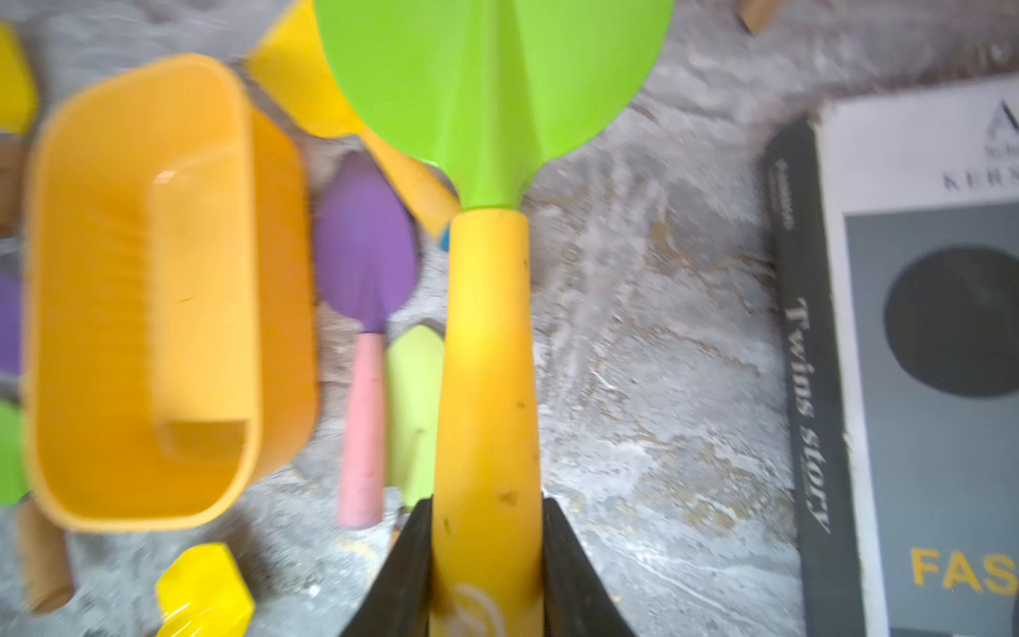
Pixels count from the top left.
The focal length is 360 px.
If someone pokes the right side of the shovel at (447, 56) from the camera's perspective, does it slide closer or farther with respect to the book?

farther

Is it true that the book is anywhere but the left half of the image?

yes

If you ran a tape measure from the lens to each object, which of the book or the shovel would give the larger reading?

the book

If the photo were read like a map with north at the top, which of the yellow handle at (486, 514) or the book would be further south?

the yellow handle

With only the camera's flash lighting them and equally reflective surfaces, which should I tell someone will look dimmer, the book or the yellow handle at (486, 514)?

the book

